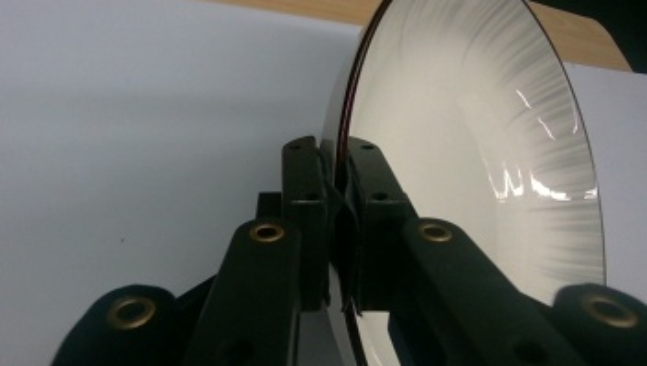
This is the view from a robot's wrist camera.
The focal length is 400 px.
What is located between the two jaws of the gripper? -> The rim of the dish is between the two jaws of the gripper.
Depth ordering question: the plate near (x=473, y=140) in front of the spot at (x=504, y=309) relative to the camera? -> no
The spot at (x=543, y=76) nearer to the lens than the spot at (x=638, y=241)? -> yes
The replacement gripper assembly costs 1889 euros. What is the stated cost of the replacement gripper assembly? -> 1889 euros
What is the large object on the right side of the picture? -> It is a glossy, pale round dish with a dark rim.
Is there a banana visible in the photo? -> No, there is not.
